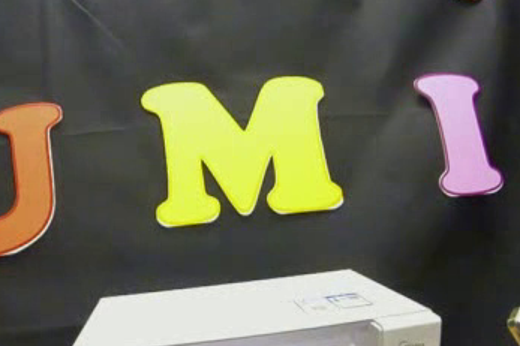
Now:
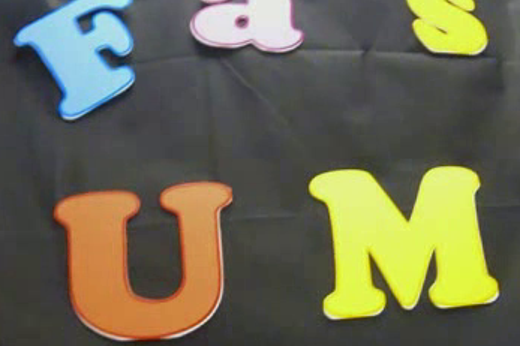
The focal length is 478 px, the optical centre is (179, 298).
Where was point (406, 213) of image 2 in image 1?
[243, 122]
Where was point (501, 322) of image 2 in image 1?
[346, 229]
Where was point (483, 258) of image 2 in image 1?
[325, 165]
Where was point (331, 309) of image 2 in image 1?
[164, 217]
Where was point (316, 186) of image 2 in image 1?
[148, 99]
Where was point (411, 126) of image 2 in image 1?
[253, 40]
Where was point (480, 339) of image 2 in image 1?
[323, 245]
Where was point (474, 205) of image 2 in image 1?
[316, 114]
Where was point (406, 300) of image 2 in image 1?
[243, 206]
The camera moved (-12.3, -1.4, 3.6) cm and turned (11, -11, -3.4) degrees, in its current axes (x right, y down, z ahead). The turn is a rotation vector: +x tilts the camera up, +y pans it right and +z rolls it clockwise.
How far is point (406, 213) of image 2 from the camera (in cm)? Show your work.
In image 1: (243, 122)
Lens distortion: too large to triangulate
Estimated depth ≈ 77.0 cm
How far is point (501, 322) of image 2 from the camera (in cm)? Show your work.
In image 1: (346, 229)
Lens distortion: too large to triangulate
Estimated depth ≈ 72.5 cm
